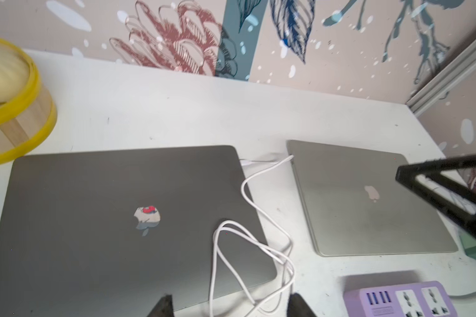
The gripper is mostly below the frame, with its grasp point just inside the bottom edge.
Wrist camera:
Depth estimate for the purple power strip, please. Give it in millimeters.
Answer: about 274 millimetres
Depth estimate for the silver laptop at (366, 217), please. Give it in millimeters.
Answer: about 367 millimetres
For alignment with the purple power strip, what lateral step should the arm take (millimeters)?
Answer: right 204 millimetres
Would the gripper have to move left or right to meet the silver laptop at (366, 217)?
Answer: right
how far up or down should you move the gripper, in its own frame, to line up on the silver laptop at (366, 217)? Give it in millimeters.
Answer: down 126 millimetres
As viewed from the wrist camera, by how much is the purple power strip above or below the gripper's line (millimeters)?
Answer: down 171 millimetres
